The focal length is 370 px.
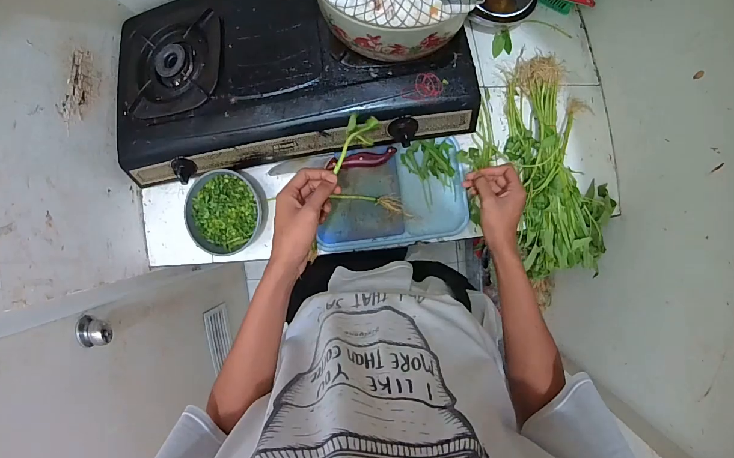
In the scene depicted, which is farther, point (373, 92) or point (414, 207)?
point (414, 207)

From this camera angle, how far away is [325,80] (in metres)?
0.587

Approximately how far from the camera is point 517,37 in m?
0.696

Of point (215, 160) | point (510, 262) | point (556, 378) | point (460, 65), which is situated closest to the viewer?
point (556, 378)

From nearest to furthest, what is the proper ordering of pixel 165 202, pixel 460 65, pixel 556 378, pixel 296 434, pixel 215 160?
1. pixel 296 434
2. pixel 556 378
3. pixel 460 65
4. pixel 215 160
5. pixel 165 202

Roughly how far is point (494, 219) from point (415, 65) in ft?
0.939

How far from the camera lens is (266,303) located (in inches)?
17.16

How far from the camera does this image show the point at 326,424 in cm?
27.0

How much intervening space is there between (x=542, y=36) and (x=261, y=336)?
819mm

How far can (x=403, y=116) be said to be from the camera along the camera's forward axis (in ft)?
1.982

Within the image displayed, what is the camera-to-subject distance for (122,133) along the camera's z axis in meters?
0.605

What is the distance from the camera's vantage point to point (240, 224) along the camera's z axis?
2.225 feet

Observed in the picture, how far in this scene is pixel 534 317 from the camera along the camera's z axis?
18.20 inches

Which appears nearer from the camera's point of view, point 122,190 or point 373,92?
point 373,92

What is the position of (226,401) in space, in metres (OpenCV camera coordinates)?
(-0.170, 0.214, 0.394)

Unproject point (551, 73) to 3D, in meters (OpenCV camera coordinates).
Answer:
(0.378, -0.311, 0.639)

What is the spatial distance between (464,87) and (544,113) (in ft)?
0.685

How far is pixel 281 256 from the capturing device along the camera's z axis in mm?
449

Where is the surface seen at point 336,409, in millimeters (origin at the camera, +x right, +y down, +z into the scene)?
(-24, 149, 278)

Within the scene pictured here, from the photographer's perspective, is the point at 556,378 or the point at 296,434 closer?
the point at 296,434

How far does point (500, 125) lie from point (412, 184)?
0.226 metres

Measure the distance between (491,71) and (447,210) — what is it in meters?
0.313

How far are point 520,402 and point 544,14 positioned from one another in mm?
810
